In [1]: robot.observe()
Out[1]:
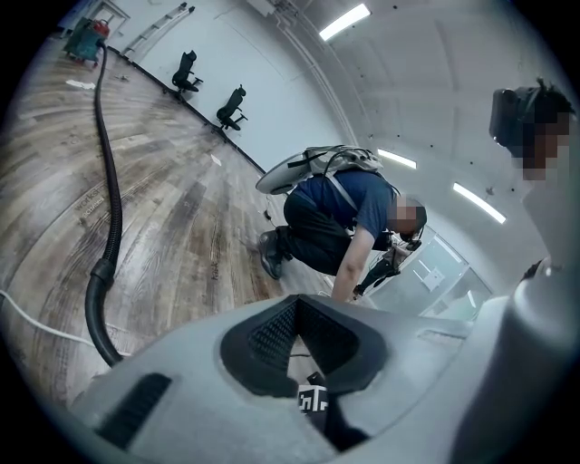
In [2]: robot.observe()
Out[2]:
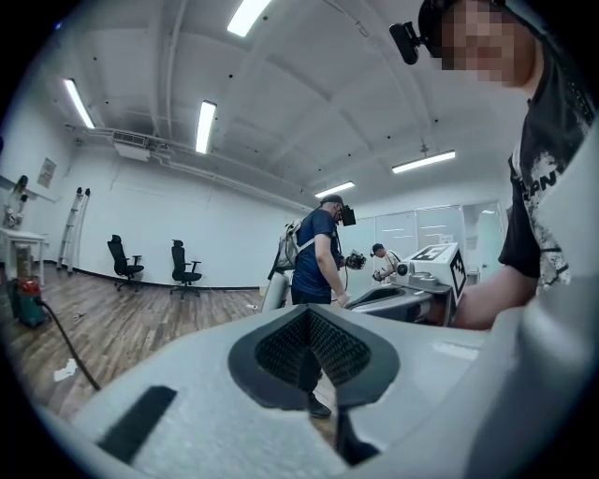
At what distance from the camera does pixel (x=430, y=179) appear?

about 2.89 m

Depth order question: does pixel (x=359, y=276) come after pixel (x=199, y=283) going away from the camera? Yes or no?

yes

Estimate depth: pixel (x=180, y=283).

about 2.60 m

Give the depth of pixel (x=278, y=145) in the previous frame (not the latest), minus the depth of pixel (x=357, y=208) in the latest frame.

-1.19 m

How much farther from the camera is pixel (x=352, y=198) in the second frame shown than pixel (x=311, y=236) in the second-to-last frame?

4.02 m

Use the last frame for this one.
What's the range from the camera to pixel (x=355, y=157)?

about 3.37 m

